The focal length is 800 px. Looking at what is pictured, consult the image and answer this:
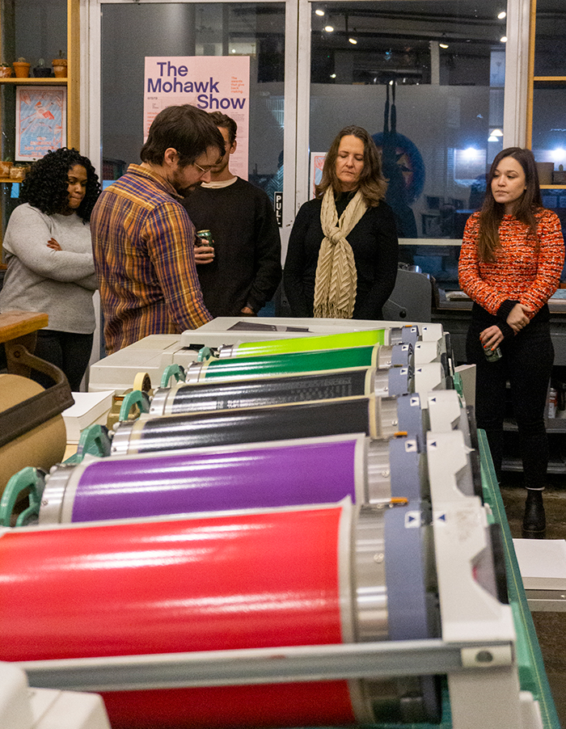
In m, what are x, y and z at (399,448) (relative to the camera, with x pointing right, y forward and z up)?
(0.11, 0.75, -0.08)

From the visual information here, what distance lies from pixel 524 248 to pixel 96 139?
96.7 inches

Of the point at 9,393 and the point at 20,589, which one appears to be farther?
the point at 9,393

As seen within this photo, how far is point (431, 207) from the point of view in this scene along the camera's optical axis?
421 centimetres

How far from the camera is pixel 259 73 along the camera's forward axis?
13.9ft

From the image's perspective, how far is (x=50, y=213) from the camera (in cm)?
341

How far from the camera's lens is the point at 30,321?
2.50 meters

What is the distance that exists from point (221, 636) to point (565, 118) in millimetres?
4094

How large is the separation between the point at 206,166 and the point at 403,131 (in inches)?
91.2

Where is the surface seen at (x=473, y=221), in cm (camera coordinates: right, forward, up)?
(77, 324, 58)

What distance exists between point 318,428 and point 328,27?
148 inches

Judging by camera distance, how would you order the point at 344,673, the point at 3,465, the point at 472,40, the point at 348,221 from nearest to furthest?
the point at 344,673, the point at 3,465, the point at 348,221, the point at 472,40

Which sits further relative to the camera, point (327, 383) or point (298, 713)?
point (327, 383)

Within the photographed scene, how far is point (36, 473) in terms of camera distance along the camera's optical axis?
79 cm

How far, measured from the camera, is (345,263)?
3172 millimetres

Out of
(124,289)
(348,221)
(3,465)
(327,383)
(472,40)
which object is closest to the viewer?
(3,465)

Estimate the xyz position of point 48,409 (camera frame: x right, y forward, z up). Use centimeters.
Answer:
(-30, 104, -6)

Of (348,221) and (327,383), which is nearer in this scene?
(327,383)

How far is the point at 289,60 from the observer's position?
4.18 m

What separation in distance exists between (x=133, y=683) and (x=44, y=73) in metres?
4.18

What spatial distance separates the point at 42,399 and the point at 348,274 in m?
2.25

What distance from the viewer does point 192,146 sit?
2.07m

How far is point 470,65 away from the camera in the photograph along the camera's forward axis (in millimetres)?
4102
